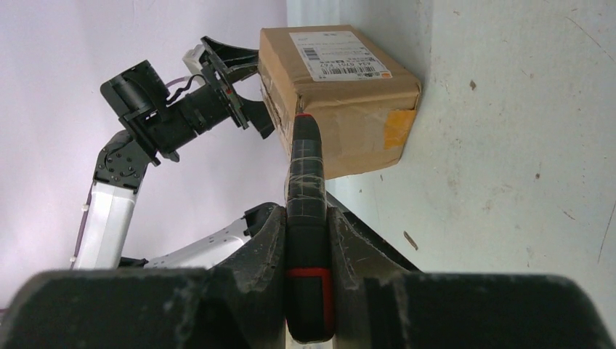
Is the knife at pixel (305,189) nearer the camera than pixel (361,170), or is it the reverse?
the knife at pixel (305,189)

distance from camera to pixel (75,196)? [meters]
0.734 meters

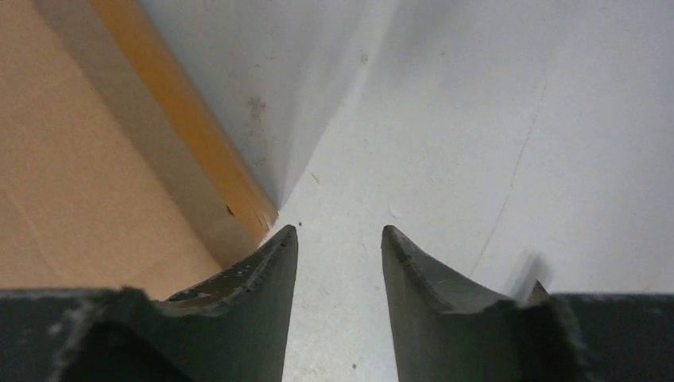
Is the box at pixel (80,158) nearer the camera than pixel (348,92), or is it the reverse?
the box at pixel (80,158)

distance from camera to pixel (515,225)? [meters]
0.222 meters

